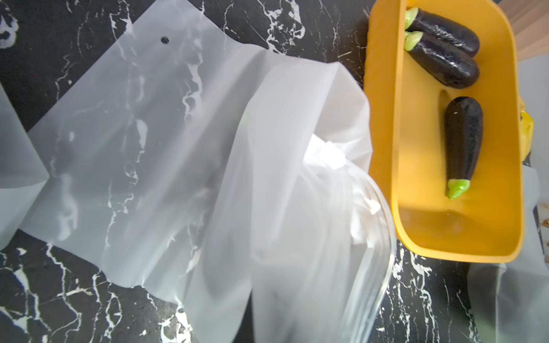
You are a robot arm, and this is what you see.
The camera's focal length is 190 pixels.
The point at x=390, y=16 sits 23.2 cm from the camera.
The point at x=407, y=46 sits 29.3 cm from the camera.
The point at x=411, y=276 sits 28.4 cm from the camera.
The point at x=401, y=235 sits 18.6 cm from the camera.
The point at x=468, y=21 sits 29.4 cm from the camera.
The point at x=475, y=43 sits 29.7 cm from the camera.
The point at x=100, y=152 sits 17.2 cm from the camera.
